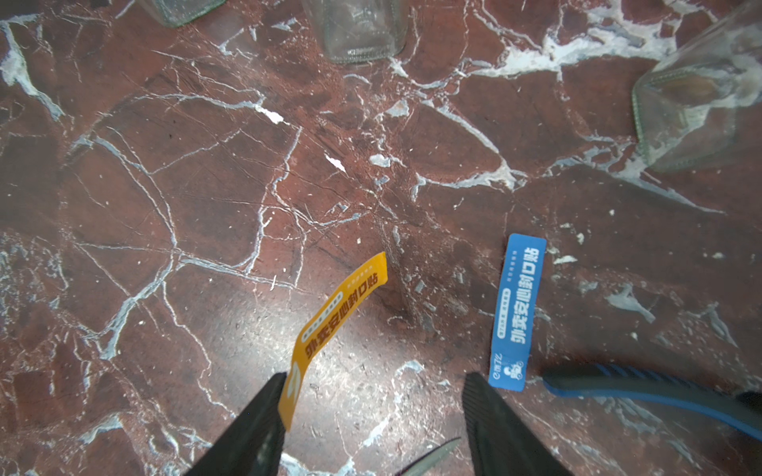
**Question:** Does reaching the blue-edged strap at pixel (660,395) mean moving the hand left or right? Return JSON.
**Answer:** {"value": "right"}

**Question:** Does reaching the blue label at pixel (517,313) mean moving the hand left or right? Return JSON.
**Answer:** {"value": "right"}

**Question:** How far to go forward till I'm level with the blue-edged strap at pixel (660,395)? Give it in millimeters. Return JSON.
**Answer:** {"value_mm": 20}

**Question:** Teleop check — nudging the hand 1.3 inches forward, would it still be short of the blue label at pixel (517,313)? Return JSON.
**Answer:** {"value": true}

